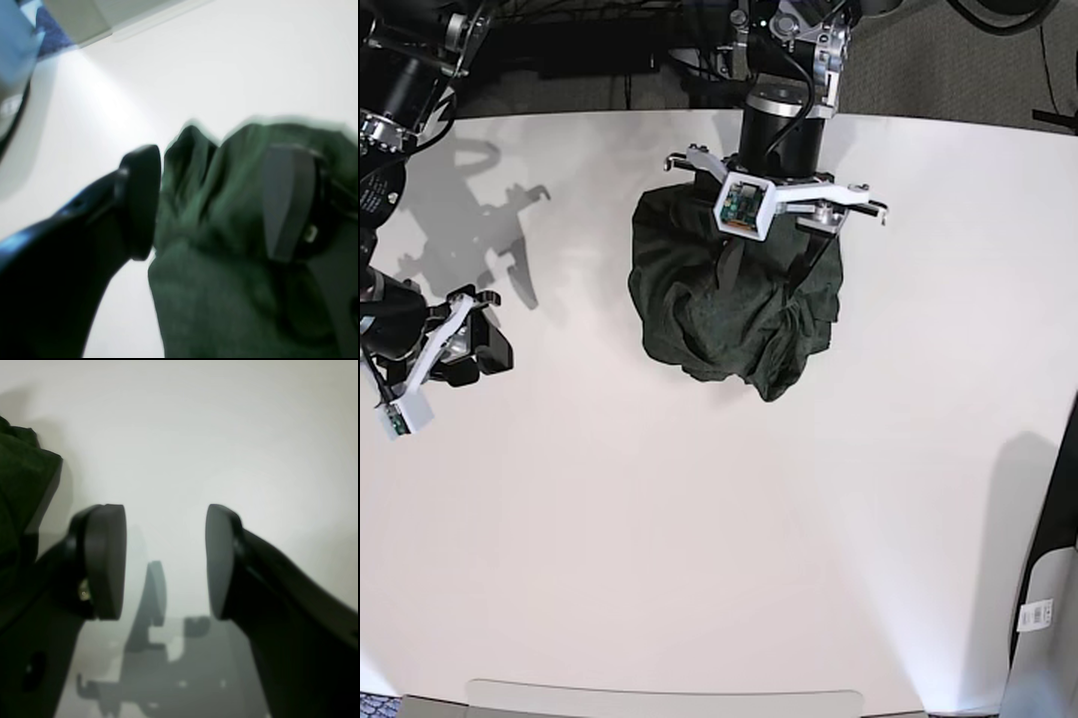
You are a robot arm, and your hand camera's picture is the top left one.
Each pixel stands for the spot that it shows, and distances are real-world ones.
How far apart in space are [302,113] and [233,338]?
0.726ft

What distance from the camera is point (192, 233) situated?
0.227m

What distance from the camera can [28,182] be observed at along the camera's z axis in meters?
0.420

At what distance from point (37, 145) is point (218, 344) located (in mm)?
424

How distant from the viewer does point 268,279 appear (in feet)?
0.594

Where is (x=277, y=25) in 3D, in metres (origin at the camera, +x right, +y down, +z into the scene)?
(0.149, -0.234, 0.393)

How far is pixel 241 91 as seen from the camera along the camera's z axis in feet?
1.102

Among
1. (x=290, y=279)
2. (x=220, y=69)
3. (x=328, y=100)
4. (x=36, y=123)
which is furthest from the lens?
(x=36, y=123)

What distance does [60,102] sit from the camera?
54.7cm

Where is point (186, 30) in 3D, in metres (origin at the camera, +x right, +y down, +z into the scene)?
(0.015, -0.278, 0.513)

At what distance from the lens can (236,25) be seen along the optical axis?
444 mm

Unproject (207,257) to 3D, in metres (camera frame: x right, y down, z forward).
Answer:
(0.023, 0.061, 0.208)

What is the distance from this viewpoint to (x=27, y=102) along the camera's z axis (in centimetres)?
61.7

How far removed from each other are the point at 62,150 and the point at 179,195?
24.8 cm

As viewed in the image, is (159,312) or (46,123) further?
(46,123)

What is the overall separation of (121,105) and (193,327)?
0.346 m

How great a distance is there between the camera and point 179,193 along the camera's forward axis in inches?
10.54

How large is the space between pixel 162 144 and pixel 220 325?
0.218 m

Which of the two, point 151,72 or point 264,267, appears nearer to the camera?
point 264,267

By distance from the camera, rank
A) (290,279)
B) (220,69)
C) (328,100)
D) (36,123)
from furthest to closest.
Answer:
(36,123) > (220,69) > (328,100) > (290,279)

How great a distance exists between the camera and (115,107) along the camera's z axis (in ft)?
1.461

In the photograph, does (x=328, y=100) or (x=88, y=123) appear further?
(x=88, y=123)

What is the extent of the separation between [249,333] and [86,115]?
1.344 feet
